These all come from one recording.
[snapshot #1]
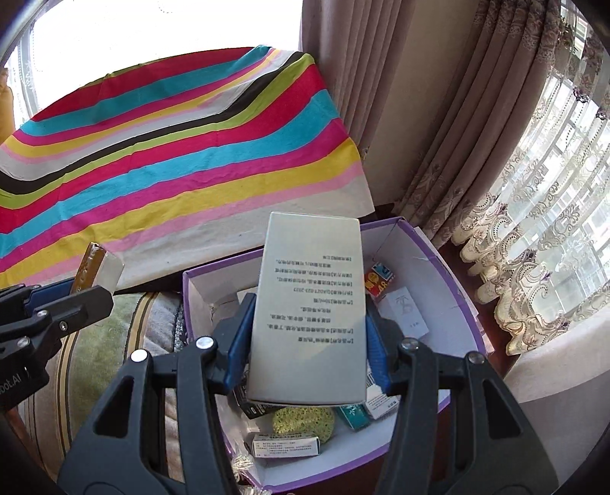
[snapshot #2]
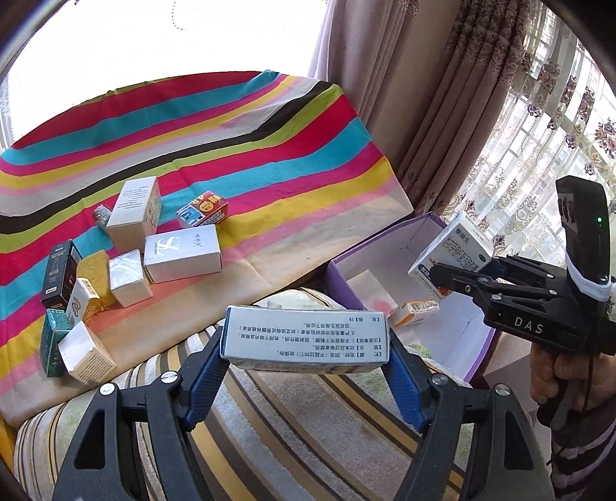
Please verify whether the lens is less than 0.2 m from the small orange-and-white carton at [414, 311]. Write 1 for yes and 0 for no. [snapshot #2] 0
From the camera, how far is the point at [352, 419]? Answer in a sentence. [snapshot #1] Judging by eye, the point at [352, 419] is 0.219 m from the camera.
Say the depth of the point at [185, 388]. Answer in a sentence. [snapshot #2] The distance between the lens and the point at [185, 388] is 0.069 m.
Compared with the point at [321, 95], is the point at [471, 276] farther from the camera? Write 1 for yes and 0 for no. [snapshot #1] 1
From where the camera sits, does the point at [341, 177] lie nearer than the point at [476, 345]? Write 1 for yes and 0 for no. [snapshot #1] 0
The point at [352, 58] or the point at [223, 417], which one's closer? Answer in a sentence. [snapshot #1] For the point at [223, 417] versus the point at [352, 58], closer to the camera is the point at [223, 417].
